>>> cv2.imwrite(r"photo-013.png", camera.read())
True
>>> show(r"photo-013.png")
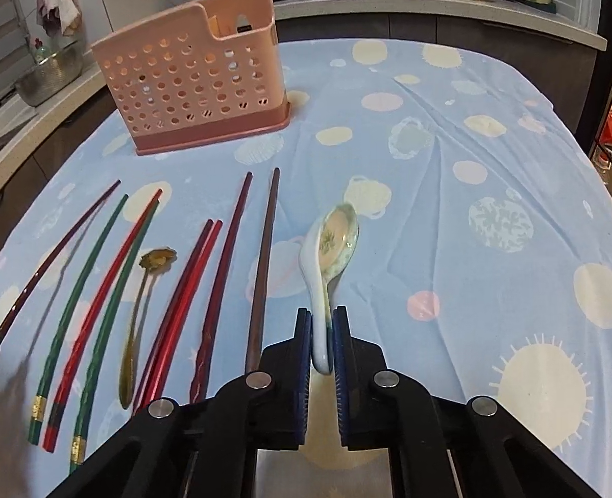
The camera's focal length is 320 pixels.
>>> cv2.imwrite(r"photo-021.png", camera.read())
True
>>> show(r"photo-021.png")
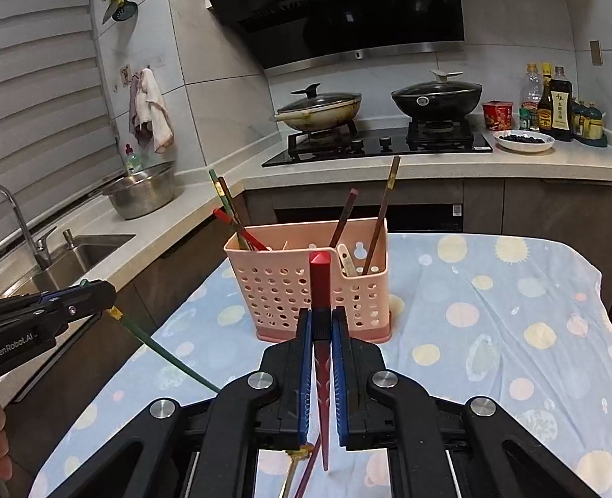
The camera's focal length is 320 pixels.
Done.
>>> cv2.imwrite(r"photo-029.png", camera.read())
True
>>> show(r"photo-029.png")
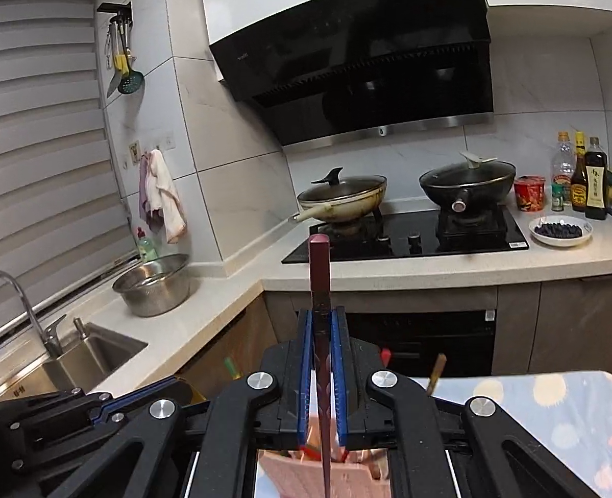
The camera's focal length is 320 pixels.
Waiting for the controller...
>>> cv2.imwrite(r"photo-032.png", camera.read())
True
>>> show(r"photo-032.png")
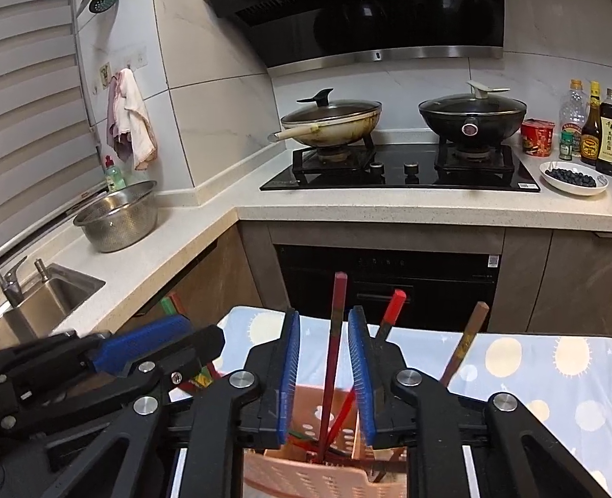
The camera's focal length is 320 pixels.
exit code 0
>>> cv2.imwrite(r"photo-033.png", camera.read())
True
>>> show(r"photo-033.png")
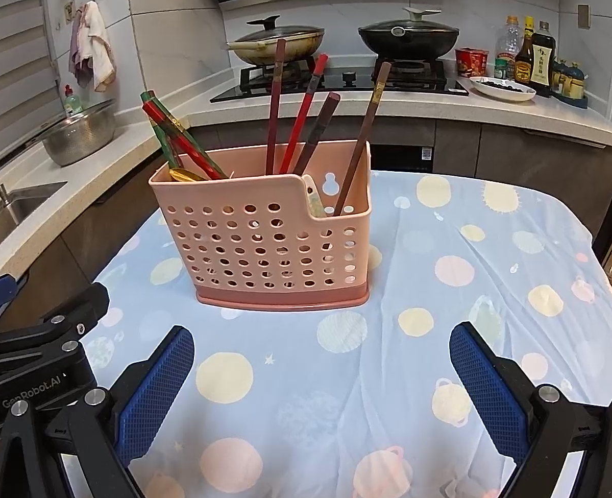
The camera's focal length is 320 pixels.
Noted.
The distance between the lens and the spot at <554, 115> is 57 centimetres.
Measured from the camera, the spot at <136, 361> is 27 centimetres away.
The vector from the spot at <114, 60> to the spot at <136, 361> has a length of 94 centimetres.
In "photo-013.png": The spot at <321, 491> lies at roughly 11 centimetres from the camera.
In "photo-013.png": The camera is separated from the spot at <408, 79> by 35 centimetres.
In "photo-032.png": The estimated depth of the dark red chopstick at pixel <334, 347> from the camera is 19 centimetres.
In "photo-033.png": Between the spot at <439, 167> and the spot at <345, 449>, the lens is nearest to the spot at <345, 449>.
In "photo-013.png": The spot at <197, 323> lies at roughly 18 centimetres from the camera.
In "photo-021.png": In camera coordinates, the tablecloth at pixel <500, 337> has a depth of 33 centimetres.
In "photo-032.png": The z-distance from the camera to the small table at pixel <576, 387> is 26 centimetres.
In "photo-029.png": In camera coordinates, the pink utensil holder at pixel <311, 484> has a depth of 28 centimetres.
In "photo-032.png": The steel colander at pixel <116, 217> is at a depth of 70 centimetres.
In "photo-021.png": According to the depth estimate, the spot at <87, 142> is 101 centimetres from the camera.
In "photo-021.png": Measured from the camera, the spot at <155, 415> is 6 centimetres away.
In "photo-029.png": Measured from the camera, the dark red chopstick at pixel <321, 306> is 12 centimetres away.
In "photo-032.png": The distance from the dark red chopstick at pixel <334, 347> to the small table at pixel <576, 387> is 35 centimetres.
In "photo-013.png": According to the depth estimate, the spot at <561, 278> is 15 centimetres from the camera.
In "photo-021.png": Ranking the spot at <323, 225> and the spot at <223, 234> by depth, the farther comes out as the spot at <223, 234>.
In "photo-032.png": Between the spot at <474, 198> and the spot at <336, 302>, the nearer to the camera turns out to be the spot at <336, 302>.
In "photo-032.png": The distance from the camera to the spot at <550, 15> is 62 centimetres.
